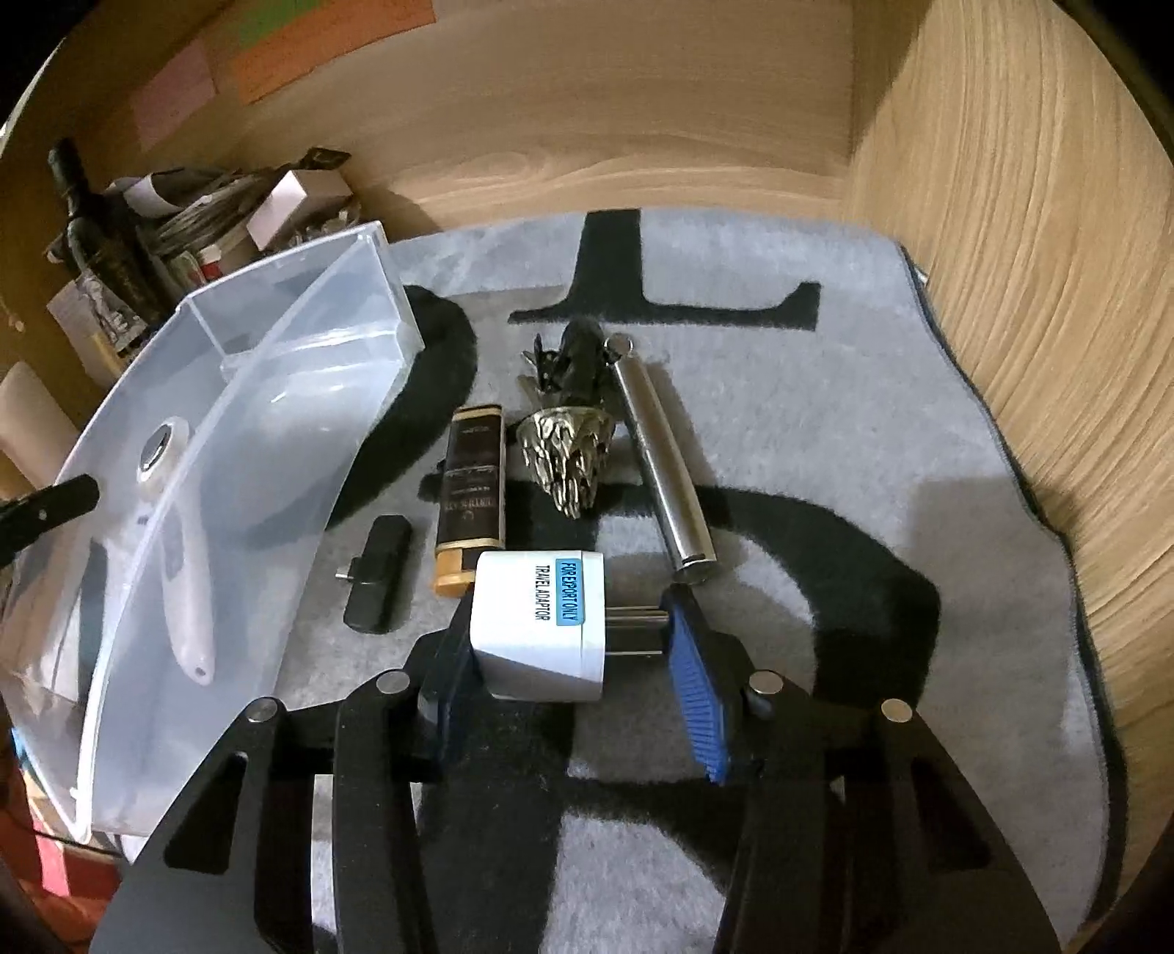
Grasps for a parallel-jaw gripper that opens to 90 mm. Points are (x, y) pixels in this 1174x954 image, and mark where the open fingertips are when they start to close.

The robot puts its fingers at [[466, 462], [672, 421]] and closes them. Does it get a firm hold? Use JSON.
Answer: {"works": true}

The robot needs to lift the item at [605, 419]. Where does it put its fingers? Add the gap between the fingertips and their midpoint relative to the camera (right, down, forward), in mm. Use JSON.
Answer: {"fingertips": [[486, 476], [658, 442]], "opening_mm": 63, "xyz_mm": [-1, -10, 161]}

